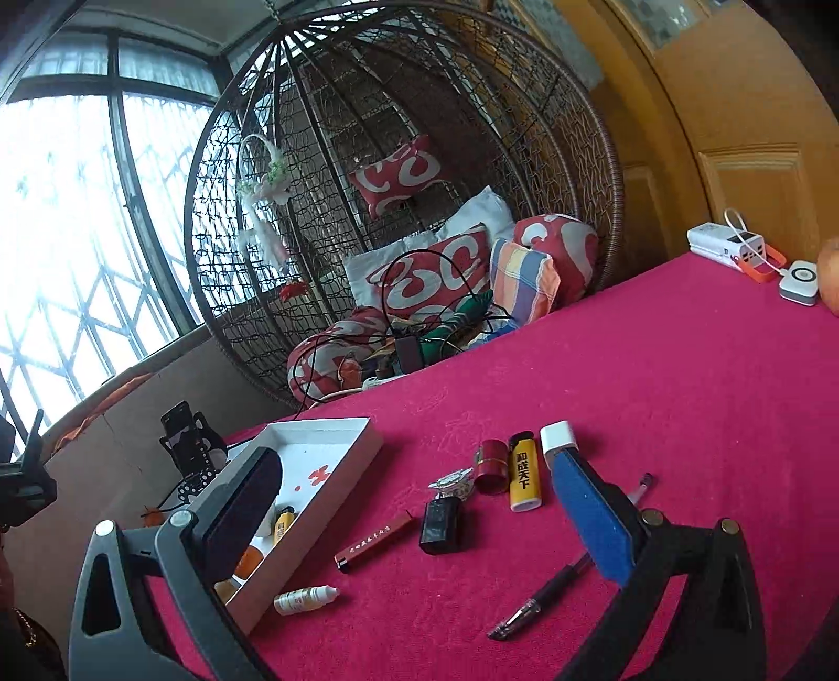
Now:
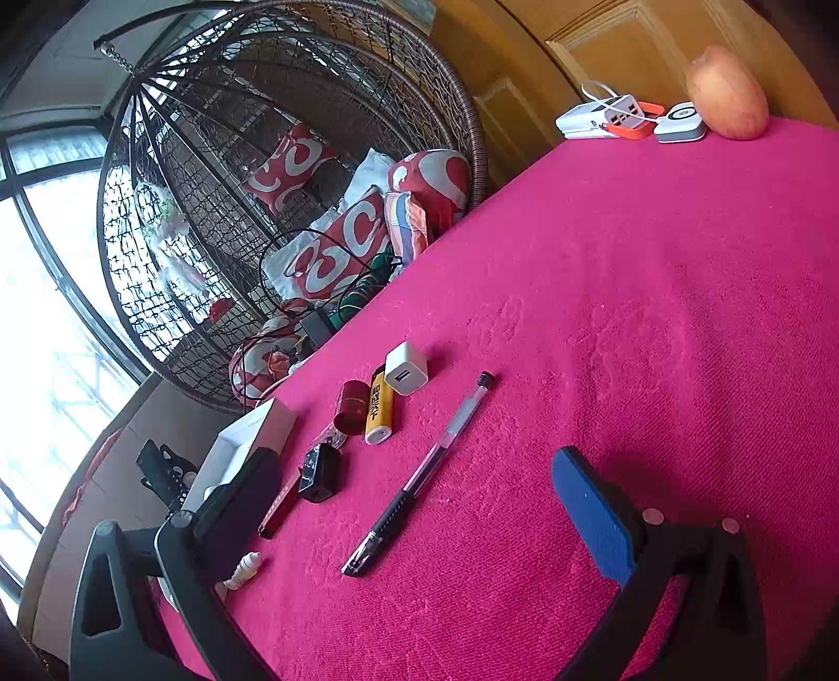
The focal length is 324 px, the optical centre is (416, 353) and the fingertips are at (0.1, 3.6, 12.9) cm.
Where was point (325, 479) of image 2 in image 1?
[456, 535]
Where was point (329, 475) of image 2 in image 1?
[457, 532]
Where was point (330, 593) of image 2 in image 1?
[457, 653]
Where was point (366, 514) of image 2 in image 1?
[510, 581]
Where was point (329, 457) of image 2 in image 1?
[458, 512]
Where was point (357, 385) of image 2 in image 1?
[499, 446]
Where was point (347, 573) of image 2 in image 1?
[492, 637]
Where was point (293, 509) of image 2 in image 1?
[390, 551]
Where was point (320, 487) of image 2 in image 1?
[449, 542]
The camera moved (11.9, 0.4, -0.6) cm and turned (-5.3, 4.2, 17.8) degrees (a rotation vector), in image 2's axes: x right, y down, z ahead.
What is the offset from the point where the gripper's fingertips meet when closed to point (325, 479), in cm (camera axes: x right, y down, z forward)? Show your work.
Same point in image 1: (456, 535)
Lens distortion: too large to triangulate
Depth ≈ 22.9 cm
Right of the camera ≈ -7.0 cm
Down from the camera ≈ 9.7 cm
From the fingertips = (right, down, depth) - fingertips = (-7.0, 9.7, 22.9) - (0.1, 3.6, 12.9) = (-7.1, 6.1, 10.0) cm
If I closed now, would that point be between the fingertips? no
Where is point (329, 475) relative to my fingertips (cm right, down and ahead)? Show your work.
Same point in image 1: (457, 532)
Lens distortion: too large to triangulate
Depth ≈ 23.3 cm
Right of the camera ≈ -6.8 cm
Down from the camera ≈ 9.6 cm
From the fingertips = (right, down, depth) - fingertips = (-6.8, 9.6, 23.3) - (0.1, 3.6, 12.9) = (-6.9, 6.0, 10.4) cm
If I closed now, would that point be between the fingertips? no
